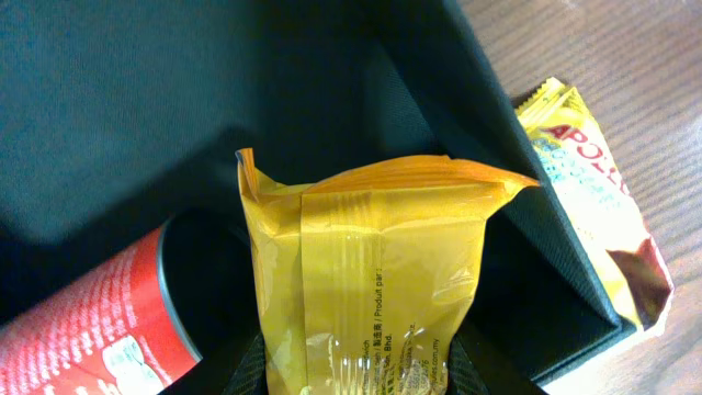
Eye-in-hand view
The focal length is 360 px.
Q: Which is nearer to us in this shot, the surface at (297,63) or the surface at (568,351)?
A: the surface at (568,351)
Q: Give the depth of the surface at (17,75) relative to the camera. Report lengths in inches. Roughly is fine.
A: ~5 in
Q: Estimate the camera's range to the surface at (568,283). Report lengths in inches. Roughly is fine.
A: ~4 in
